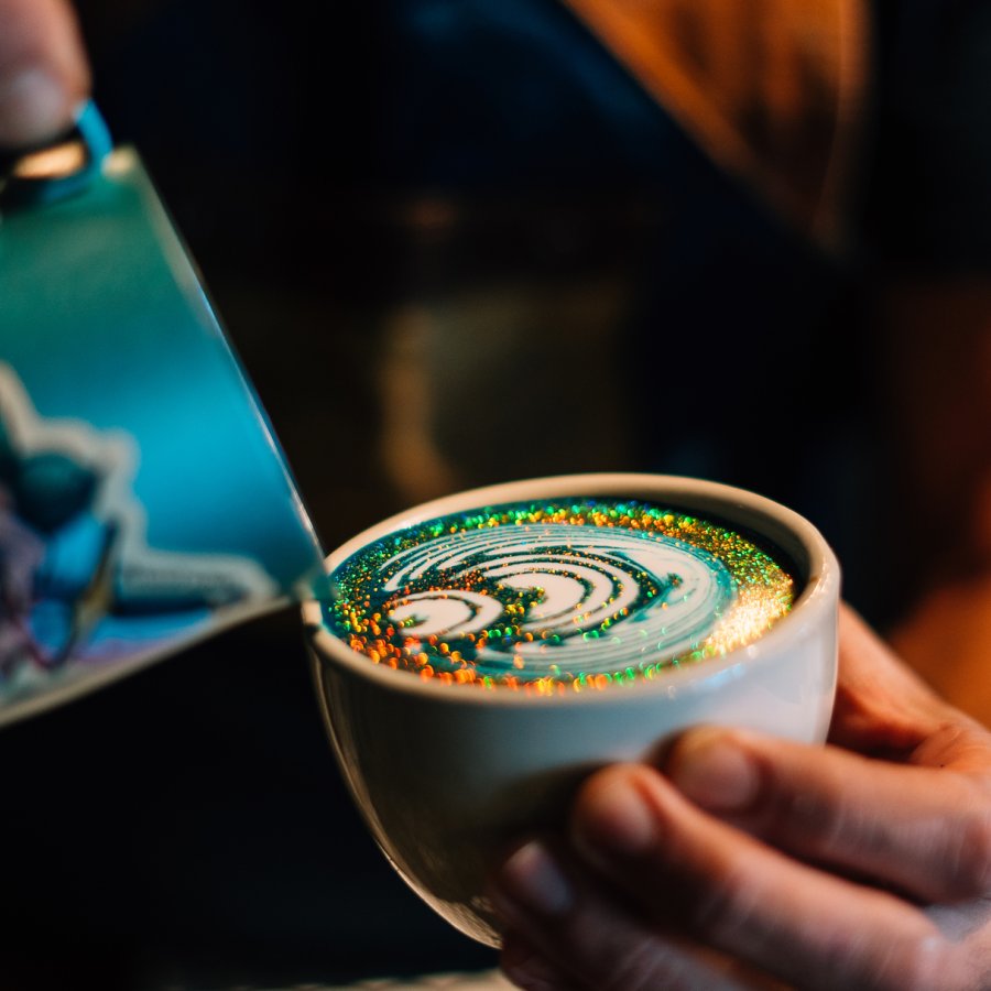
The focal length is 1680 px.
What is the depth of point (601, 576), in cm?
35.1
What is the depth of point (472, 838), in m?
0.307
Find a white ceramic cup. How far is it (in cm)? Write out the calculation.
Pixel: (550, 743)
Endpoints: (356, 796), (836, 576)
Apparent size = sqrt((836 - 356)**2 + (796 - 576)**2) = 528 px
Physical size ~ 9.5 cm
Depth = focal length * physical size / apparent size = 1680 * 9.5 / 528 = 30.2 cm
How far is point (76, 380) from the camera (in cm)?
29.6
